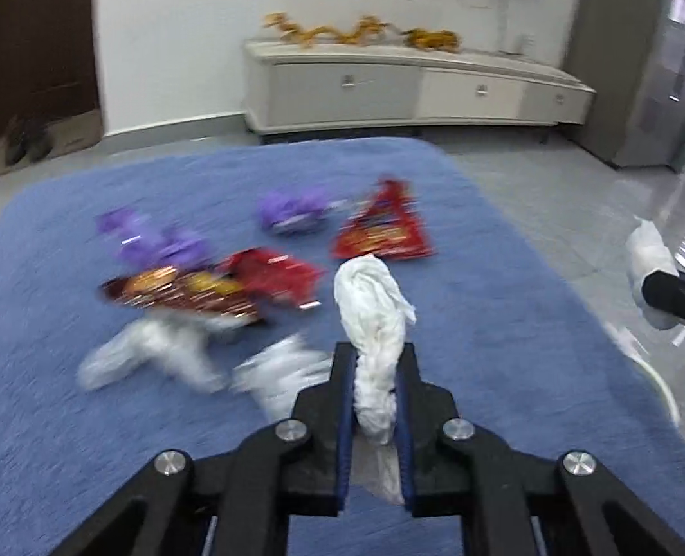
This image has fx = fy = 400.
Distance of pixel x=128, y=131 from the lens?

1.38 meters

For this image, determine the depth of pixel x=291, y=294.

0.28 meters

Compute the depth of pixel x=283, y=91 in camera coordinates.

1.23 meters

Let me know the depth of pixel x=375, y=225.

0.34 meters

